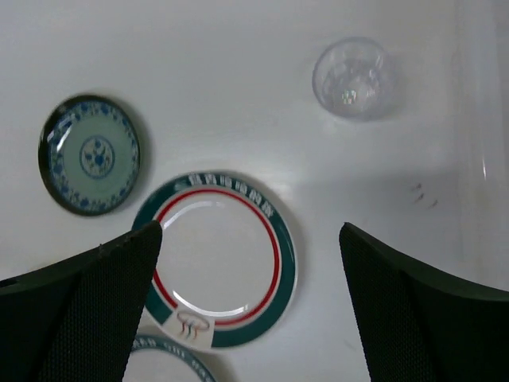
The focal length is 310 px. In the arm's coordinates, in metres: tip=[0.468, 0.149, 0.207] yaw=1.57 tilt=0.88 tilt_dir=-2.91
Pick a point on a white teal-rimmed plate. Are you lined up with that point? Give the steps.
White teal-rimmed plate: at (216, 259)
Where the gripper would land if lowered vertically: (304, 204)
Offset right in the picture ~ -0.098 m
Offset up in the picture ~ -0.065 m
Picture right, in the arm's axes = (cos(yaw), sin(yaw)) = (cos(1.57), sin(1.57)) = (0.001, 1.000)
Picture up, in the arm's axes = (-sin(yaw), cos(yaw)) = (-1.000, 0.001)
Move = offset right * picture right + offset up * picture up = -0.098 * (0.001, 1.000) + (-0.065) * (-1.000, 0.001) = (0.065, -0.098) m
New position = tip + move = (0.468, 0.149) + (0.065, -0.098) = (0.533, 0.051) m
Length of the move = sqrt(0.065**2 + (-0.098)**2) = 0.118 m
Lined up (within 0.02 m)? 0.118 >= 0.02, so no
